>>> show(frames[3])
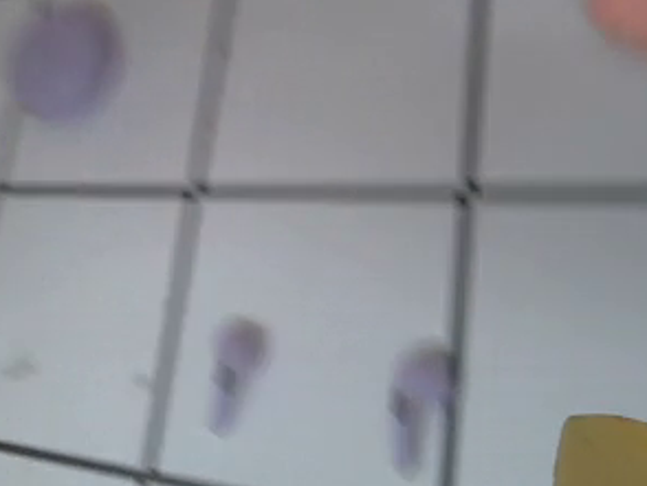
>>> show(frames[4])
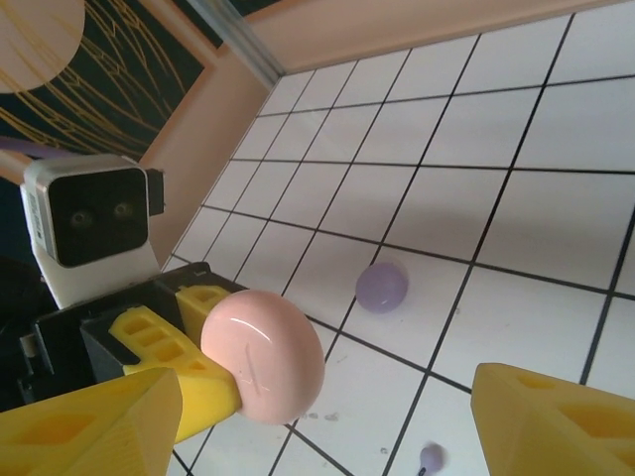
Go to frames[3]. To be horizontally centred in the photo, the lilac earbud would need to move left.
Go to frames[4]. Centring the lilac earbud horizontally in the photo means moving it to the left.
